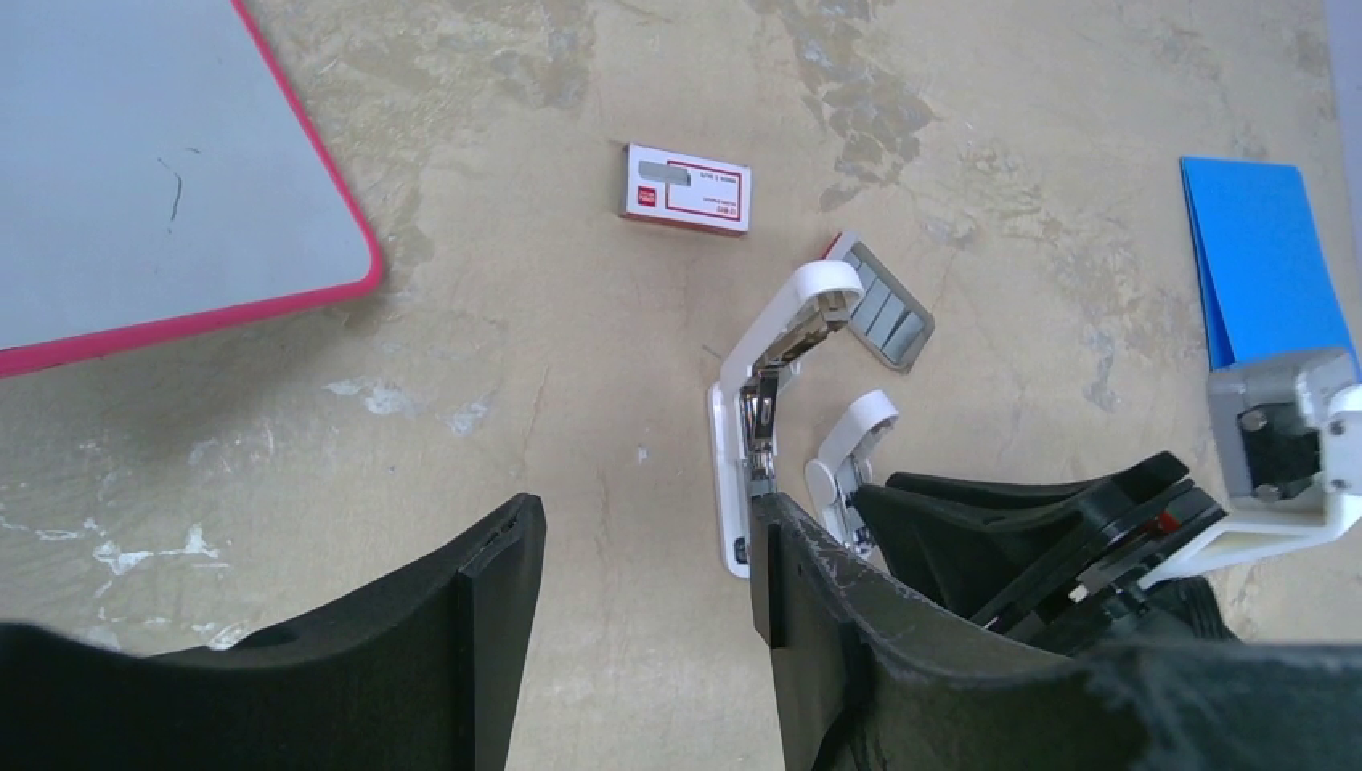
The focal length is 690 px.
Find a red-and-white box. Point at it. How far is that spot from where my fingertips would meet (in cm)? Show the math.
Where the fingertips would meet: pixel (655, 509), depth ≈ 14.8 cm
Red-and-white box: pixel (688, 188), depth ≈ 35.9 cm
Forward = object depth − fingertip depth = 35.9 − 14.8 = 21.1 cm
Right of the fingertips ≈ 0.6 cm
Down from the fingertips ≈ -13.1 cm
Straight-line distance = √(forward² + right² + down²) = √(21.1² + 0.6² + (-13.1)²) = 24.8 cm
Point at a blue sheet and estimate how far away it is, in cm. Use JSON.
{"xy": [1269, 259], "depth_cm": 55.9}
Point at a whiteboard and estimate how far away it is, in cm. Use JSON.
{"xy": [146, 161], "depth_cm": 21.6}
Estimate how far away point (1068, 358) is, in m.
0.48
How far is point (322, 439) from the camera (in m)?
0.30
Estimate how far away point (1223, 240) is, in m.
0.54
